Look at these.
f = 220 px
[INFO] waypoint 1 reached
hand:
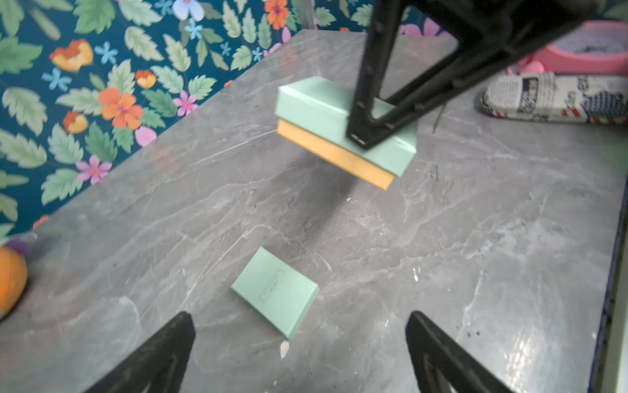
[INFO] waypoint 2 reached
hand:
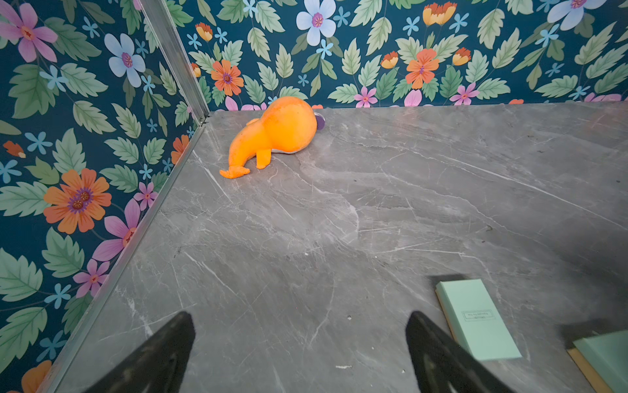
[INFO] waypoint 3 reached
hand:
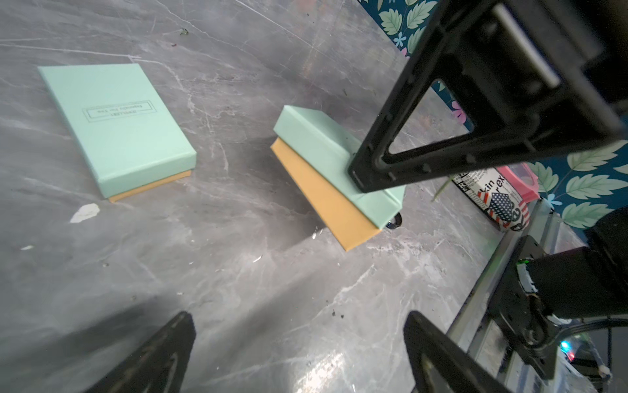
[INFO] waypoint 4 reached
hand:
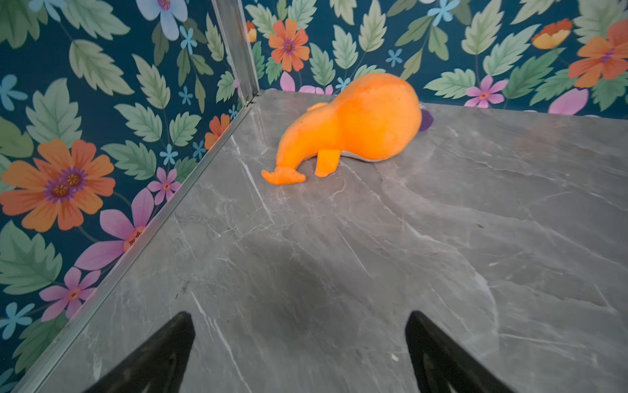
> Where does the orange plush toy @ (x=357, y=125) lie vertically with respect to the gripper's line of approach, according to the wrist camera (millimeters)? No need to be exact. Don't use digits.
up: thirty-seven millimetres
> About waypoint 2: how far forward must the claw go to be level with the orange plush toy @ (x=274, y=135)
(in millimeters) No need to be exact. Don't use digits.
three hundred eighty-five millimetres
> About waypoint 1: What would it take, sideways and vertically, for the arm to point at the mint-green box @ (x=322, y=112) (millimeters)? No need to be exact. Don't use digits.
right: ten millimetres, up: seventy-two millimetres
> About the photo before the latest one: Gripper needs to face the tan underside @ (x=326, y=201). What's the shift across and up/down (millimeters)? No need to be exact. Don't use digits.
right: thirteen millimetres, up: twenty-eight millimetres
